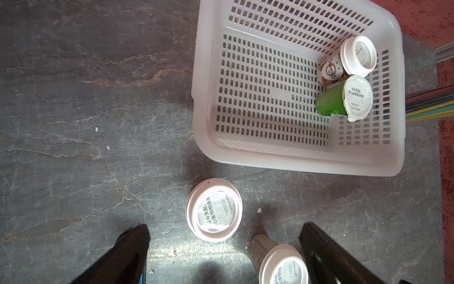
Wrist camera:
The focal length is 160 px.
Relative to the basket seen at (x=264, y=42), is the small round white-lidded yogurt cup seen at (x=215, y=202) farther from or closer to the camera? closer
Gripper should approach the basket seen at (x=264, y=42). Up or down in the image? up
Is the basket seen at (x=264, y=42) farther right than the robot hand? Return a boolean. true
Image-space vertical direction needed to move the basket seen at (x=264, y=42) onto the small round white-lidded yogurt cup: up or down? down
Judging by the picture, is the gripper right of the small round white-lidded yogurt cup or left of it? right
